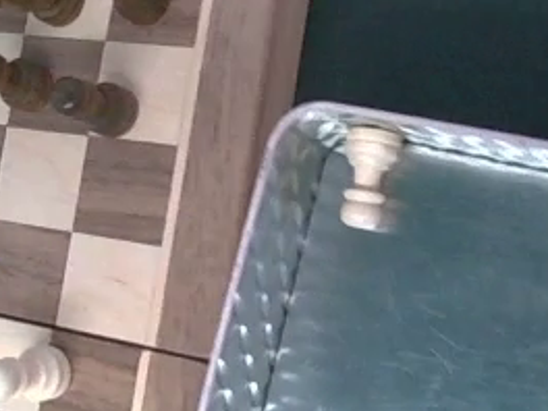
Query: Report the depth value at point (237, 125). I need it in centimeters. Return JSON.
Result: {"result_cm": 23}
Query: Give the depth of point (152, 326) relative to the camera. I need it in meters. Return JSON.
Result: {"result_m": 0.23}
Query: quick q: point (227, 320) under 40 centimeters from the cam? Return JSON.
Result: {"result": true}
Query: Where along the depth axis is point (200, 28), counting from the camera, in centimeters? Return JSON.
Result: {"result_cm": 24}
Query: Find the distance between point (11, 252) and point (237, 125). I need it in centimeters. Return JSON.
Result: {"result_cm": 8}
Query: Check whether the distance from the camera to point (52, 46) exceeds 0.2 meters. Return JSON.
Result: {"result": true}
